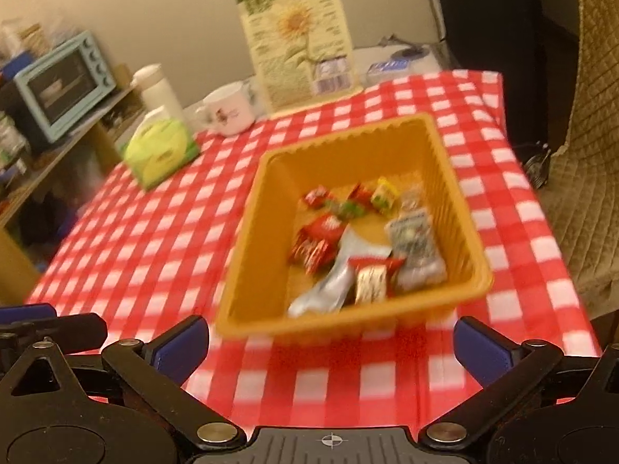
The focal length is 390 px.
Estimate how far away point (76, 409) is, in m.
0.05
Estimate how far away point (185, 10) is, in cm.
123.6
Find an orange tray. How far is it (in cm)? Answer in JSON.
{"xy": [403, 150], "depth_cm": 46.9}
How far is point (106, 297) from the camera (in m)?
0.48
